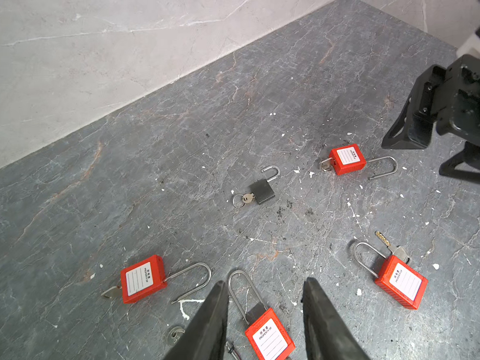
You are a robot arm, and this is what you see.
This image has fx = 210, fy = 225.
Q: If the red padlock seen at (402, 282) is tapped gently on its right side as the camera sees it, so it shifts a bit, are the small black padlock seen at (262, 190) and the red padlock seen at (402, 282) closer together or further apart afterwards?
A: Closer together
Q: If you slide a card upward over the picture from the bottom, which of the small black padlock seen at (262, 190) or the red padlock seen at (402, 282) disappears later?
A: The small black padlock
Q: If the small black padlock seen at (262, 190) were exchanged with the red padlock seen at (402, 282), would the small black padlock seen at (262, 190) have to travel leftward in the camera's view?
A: No
